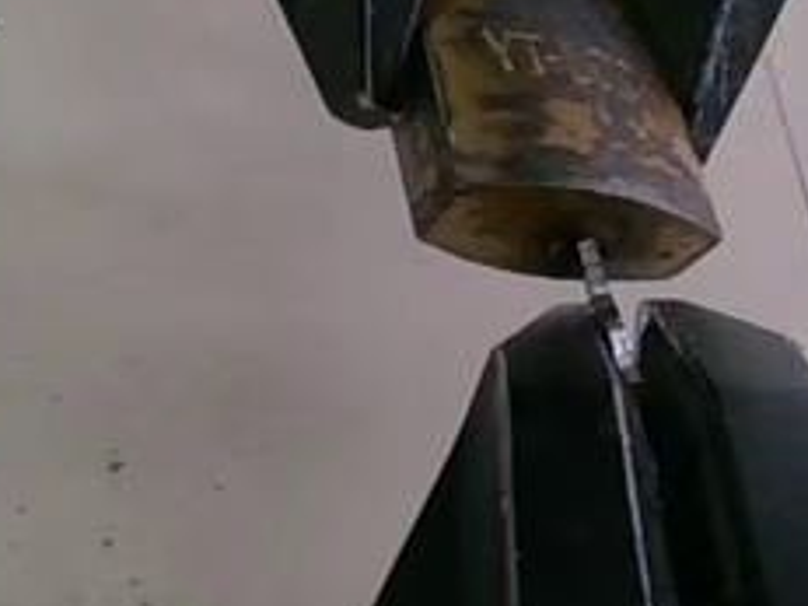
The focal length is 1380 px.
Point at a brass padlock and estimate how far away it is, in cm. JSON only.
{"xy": [543, 134], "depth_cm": 9.2}
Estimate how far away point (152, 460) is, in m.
0.178
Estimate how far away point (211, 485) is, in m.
0.181
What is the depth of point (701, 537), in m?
0.068
